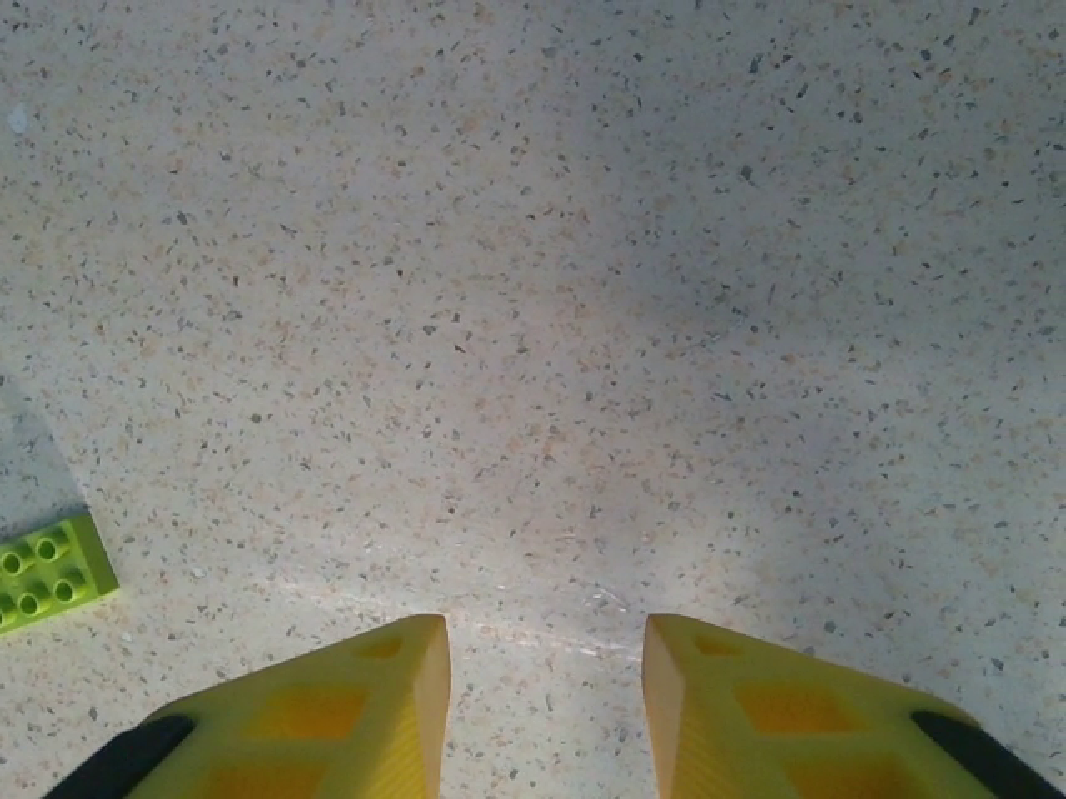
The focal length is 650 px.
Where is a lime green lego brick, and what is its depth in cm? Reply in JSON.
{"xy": [57, 570], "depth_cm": 23.5}
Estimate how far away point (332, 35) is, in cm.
21.2
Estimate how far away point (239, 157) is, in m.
0.221
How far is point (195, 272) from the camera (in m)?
0.227
